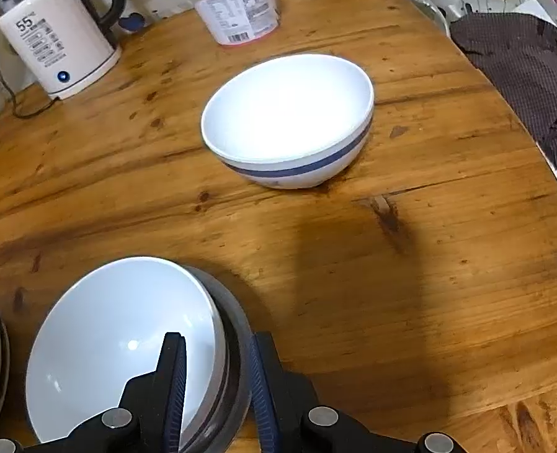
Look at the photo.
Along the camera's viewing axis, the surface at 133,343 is 16.9 centimetres out.
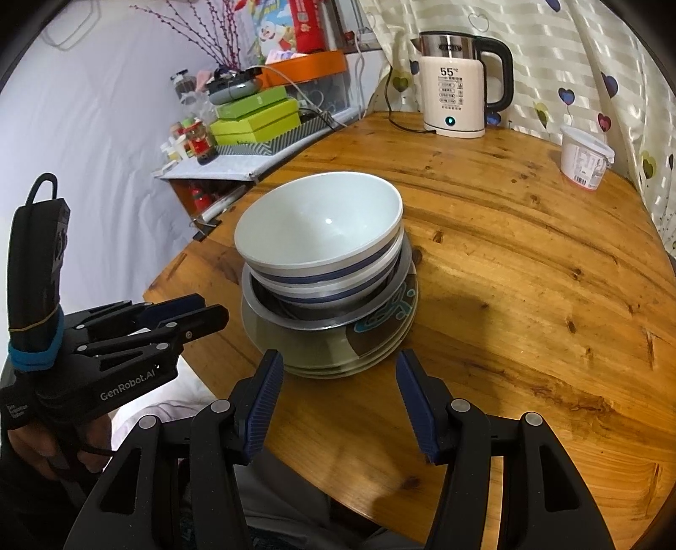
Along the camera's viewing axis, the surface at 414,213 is 29.8 centimetres out.
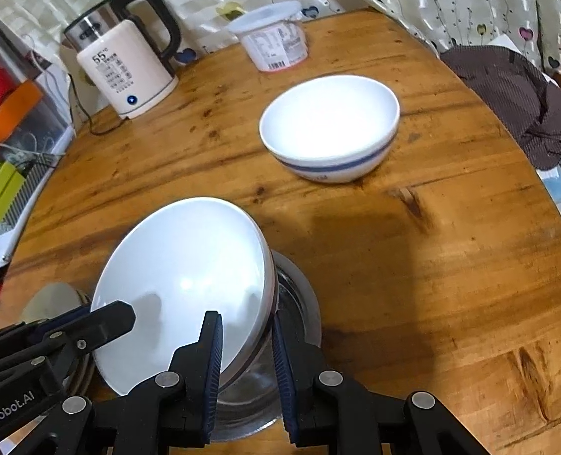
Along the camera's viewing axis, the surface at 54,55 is 47.0 centimetres out.
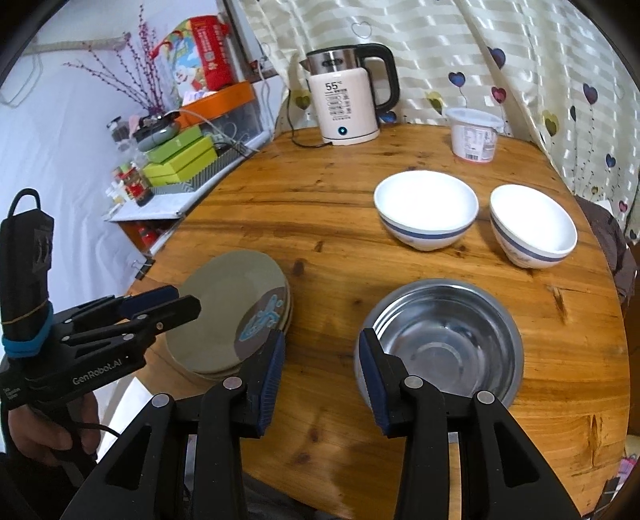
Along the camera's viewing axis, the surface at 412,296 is 19.1 centimetres out.
